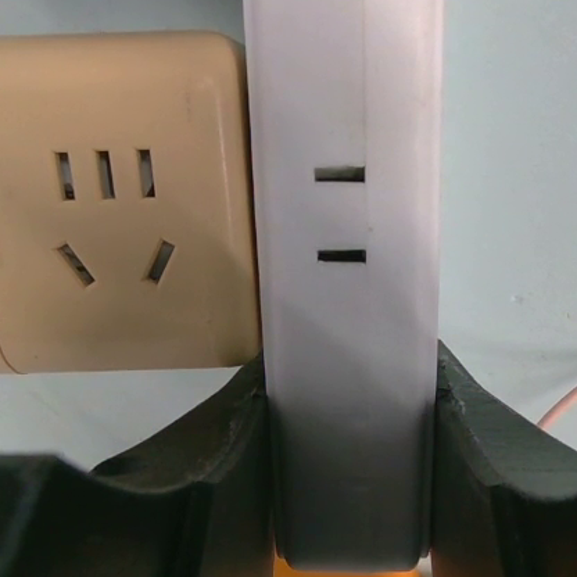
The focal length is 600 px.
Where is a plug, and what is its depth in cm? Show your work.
Location: (60, 140)
Endpoints: (53, 36), (69, 369)
Apparent size = sqrt((69 - 53)^2 + (369 - 36)^2) = 333 px
Real size: about 5.4 cm
Distance from the camera = focal length * real size / apparent size = 600 * 5.4 / 333 = 9.7 cm
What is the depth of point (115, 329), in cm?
10.0
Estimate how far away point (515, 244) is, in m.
0.169
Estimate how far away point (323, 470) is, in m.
0.106
